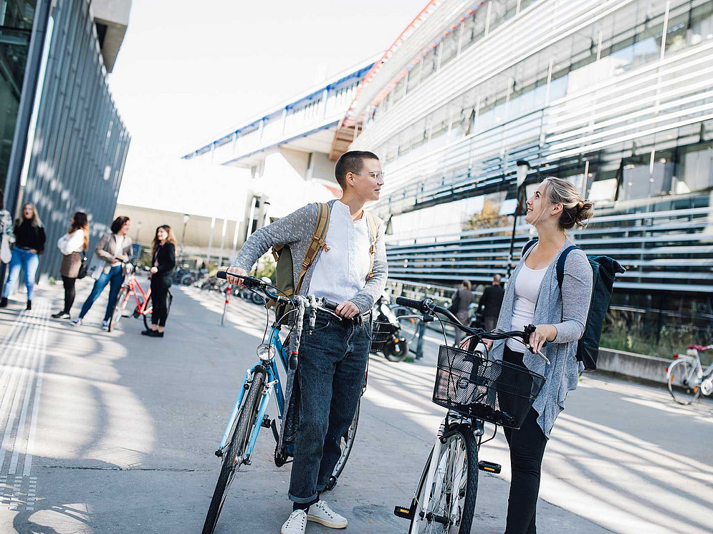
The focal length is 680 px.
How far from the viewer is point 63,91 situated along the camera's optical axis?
49.5 feet

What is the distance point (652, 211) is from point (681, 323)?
93.0 inches

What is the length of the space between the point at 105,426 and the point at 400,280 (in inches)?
889

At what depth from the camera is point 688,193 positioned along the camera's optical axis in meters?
12.9

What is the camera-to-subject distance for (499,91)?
1997cm

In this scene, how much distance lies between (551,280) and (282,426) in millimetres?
1476

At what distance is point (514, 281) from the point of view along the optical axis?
10.3 ft

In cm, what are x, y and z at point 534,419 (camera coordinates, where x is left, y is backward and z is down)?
(-75, -284, 64)

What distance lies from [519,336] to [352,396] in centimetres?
110

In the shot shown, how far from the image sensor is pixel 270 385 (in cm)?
318

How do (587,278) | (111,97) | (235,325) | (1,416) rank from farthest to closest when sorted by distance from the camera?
1. (111,97)
2. (235,325)
3. (1,416)
4. (587,278)

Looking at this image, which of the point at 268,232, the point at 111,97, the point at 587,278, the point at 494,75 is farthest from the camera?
the point at 111,97

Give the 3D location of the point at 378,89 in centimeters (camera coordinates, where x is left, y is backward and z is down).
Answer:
(-106, -3228, -848)

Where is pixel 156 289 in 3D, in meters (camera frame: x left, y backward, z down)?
(2.94, -9.98, 0.33)

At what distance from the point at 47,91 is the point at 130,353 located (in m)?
7.46

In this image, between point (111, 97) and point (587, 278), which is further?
point (111, 97)

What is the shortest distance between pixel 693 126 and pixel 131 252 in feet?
34.1

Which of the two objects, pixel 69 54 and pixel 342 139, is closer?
pixel 69 54

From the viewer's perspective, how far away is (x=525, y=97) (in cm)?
1856

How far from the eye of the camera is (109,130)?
84.0 ft

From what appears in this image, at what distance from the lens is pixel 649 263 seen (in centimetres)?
1352

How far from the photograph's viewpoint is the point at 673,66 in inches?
526
